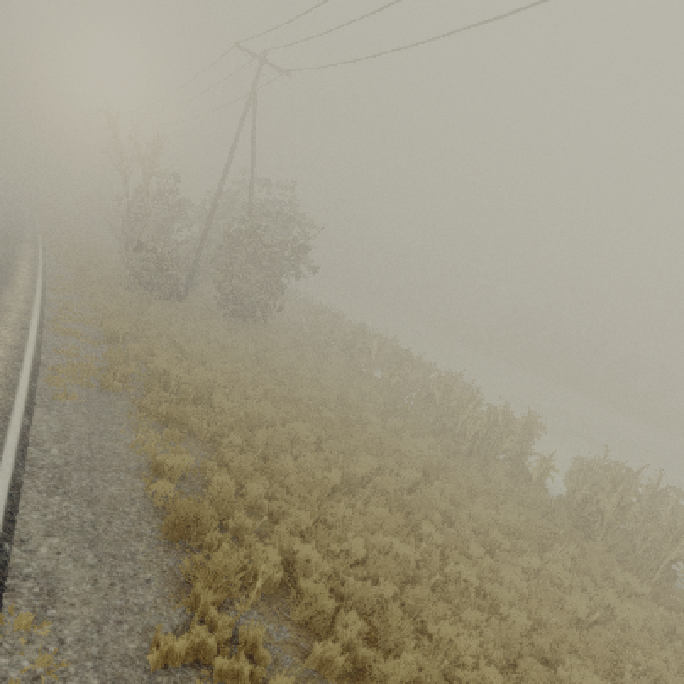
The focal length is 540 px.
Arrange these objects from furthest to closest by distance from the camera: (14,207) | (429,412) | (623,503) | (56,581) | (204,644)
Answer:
(14,207)
(429,412)
(623,503)
(56,581)
(204,644)

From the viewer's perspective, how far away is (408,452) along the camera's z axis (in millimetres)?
14443

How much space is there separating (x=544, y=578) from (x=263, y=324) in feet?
63.2

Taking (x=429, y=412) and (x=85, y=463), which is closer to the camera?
(x=85, y=463)

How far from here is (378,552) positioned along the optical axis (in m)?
9.01

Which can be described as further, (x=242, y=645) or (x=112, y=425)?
(x=112, y=425)

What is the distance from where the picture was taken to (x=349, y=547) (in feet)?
27.1

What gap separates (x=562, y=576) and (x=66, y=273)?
24.1 meters

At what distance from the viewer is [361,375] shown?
22.9 m

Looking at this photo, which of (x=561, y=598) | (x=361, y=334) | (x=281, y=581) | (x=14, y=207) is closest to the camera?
(x=281, y=581)

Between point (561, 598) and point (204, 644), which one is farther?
point (561, 598)

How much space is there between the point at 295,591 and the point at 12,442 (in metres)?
5.17

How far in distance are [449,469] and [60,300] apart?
14.9 m

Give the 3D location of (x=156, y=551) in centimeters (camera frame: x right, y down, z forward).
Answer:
(-256, 289, 695)

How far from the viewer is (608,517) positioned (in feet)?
42.3

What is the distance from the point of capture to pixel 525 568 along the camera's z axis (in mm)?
10456

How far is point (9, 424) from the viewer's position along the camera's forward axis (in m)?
8.62

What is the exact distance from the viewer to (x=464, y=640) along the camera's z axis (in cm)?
680

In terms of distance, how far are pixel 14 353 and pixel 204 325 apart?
9.75 metres

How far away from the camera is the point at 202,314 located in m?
24.3
